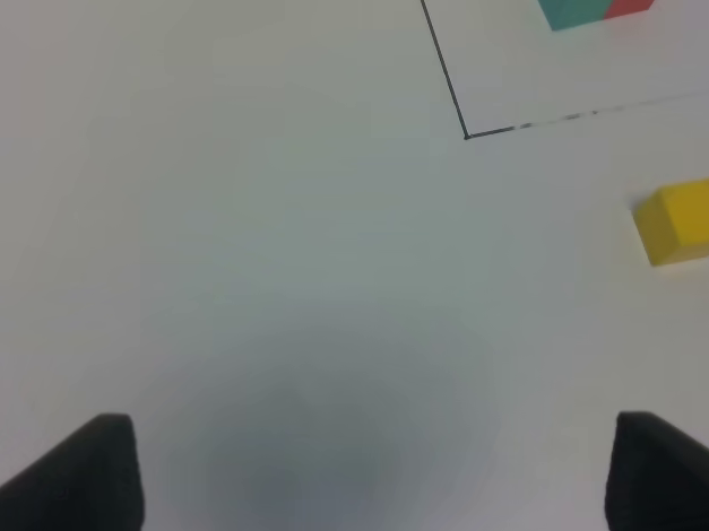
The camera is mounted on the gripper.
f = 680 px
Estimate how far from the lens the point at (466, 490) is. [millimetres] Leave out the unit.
400
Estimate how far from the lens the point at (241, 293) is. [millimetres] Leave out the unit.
433
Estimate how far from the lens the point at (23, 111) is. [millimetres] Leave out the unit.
467
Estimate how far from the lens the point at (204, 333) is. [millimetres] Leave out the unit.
425
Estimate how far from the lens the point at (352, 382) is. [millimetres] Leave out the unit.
418
